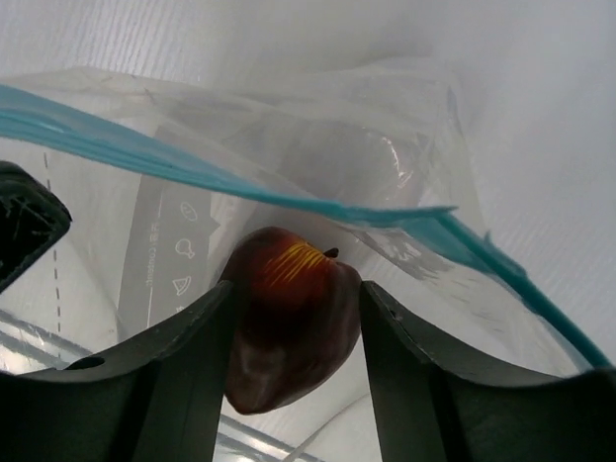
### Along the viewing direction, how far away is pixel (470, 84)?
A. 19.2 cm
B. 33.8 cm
A

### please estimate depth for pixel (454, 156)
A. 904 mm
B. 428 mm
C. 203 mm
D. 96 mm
C

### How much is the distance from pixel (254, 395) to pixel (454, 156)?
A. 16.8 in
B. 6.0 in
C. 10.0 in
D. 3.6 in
B

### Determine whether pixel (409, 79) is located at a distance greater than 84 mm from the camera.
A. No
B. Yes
B

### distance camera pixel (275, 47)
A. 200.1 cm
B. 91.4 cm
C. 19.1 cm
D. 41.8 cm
C

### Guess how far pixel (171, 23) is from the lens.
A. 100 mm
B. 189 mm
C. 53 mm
B

